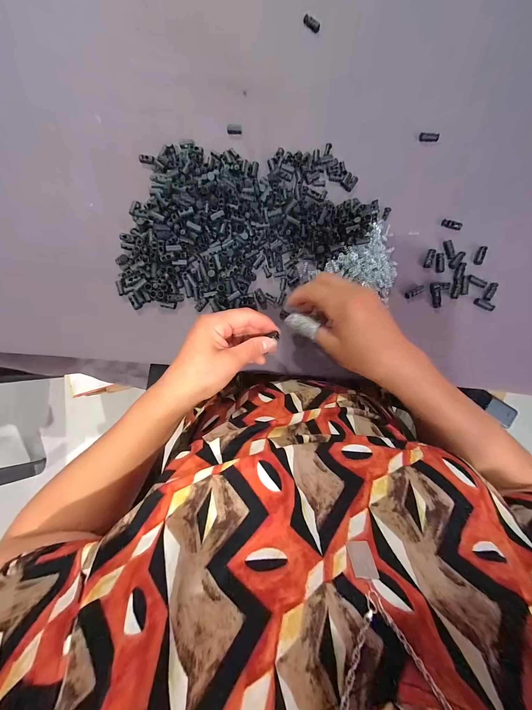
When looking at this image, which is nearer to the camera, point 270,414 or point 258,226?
point 270,414

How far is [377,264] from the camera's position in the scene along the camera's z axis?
1.067 feet

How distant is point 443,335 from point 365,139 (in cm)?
39.1

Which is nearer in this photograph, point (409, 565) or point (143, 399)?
point (409, 565)

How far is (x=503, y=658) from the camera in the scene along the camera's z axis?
0.426 feet

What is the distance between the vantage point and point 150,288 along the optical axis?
1.022 feet

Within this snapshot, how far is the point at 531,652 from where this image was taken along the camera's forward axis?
0.129 m

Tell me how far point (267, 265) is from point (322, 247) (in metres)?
0.074

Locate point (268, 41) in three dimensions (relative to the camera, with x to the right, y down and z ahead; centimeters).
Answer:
(0.4, -56.8, 45.7)

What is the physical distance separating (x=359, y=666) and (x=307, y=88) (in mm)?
747

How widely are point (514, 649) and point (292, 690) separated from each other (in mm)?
120

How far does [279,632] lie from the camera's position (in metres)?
0.133

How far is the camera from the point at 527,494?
9.30 inches

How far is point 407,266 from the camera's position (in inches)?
13.45

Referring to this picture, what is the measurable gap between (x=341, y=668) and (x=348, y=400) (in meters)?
0.202

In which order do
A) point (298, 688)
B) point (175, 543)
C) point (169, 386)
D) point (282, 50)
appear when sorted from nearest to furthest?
point (298, 688) → point (175, 543) → point (169, 386) → point (282, 50)

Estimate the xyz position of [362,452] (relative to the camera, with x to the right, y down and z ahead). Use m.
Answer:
(0.083, 0.083, 0.215)

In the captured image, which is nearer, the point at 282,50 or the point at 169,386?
the point at 169,386

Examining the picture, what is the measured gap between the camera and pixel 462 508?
18.2 cm

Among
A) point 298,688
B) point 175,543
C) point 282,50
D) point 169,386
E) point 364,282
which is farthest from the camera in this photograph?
point 282,50

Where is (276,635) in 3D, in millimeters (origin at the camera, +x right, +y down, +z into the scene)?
(6, 146, 132)

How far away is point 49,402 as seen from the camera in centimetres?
85.7
